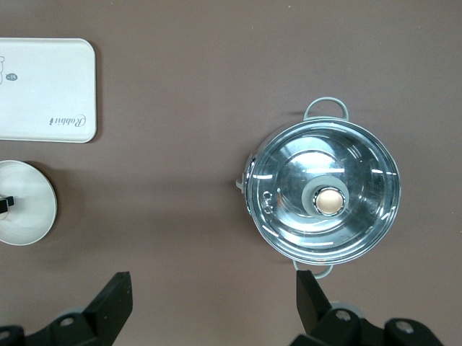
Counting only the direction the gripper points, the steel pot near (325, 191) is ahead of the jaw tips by 240mm.
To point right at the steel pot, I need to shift 146mm right and 7mm up.
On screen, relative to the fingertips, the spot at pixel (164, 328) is lower.
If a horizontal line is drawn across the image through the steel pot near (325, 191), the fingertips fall below it.
